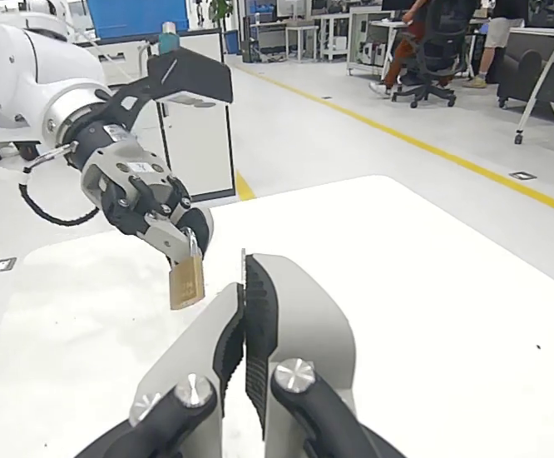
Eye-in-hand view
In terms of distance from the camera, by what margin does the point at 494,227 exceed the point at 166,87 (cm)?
175.6 cm
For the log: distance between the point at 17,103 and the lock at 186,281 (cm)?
22.4 cm
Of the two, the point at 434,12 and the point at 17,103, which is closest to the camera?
the point at 17,103
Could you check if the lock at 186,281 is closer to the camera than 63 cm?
yes
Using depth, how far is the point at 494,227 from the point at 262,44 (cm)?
534.8 cm
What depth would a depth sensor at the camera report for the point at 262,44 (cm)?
644.1 cm
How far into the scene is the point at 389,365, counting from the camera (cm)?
34.3 cm
